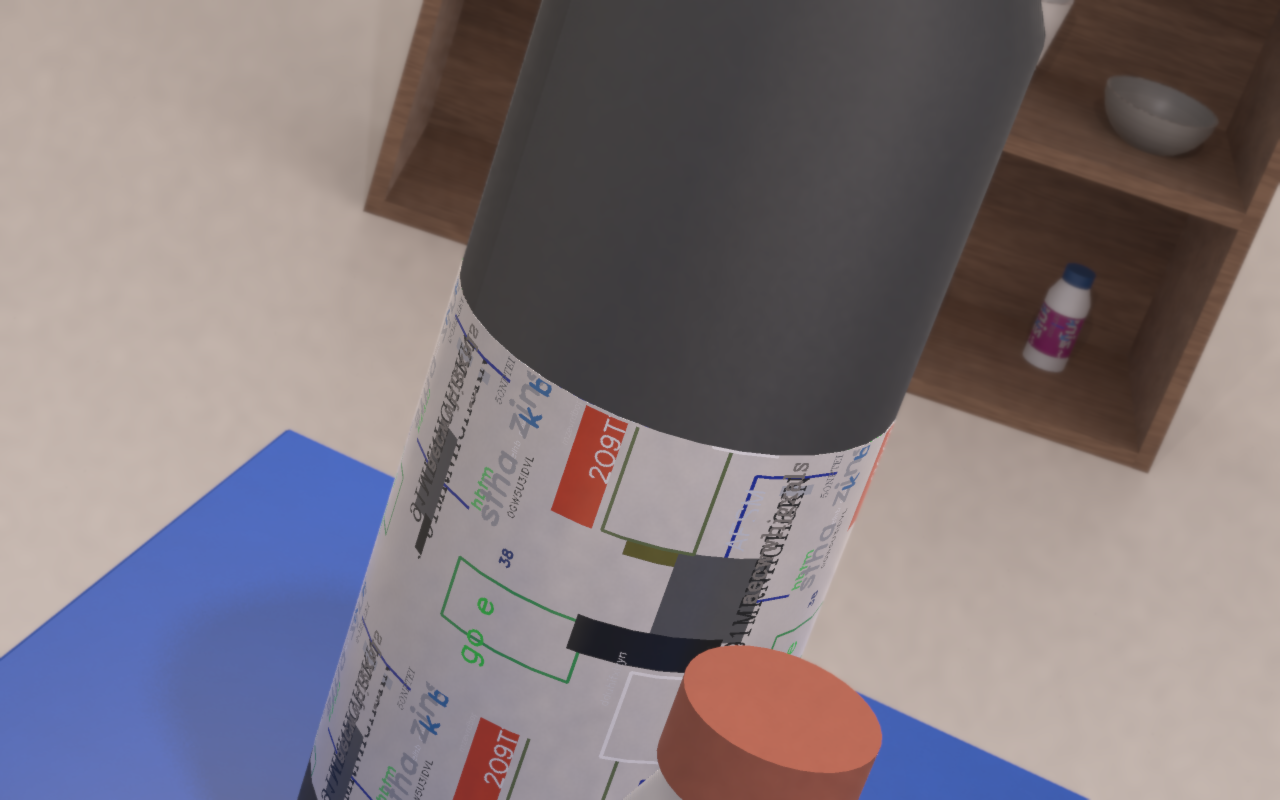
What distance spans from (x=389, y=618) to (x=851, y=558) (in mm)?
1708

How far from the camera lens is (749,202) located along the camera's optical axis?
17.99 inches

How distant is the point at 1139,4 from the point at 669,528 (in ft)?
7.142

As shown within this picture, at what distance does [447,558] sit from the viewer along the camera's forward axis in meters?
0.505

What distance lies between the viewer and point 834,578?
7.135 feet

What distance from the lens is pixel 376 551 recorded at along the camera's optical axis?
0.533 meters

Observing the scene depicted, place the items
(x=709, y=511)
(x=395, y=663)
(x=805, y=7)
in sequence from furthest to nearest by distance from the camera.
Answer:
(x=395, y=663), (x=709, y=511), (x=805, y=7)

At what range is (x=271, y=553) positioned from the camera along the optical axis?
0.699 metres

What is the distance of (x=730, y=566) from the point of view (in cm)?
49.3

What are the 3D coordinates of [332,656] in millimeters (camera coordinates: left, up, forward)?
(76, -63, 666)

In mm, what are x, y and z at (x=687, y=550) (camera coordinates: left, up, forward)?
(-9, -27, 489)

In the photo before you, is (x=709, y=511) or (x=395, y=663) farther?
(x=395, y=663)

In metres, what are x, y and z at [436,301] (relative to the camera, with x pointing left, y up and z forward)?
(0.180, 0.087, 2.395)

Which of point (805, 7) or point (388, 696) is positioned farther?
point (388, 696)

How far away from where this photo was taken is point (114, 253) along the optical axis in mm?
2288

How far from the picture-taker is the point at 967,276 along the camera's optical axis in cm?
271.1

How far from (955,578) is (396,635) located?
1749mm

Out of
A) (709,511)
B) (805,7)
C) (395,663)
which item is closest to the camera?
(805,7)

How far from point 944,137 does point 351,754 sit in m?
0.175

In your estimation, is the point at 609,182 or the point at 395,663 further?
the point at 395,663

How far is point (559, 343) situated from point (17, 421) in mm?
1591

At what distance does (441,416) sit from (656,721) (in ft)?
0.230

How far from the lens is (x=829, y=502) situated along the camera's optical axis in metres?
0.499
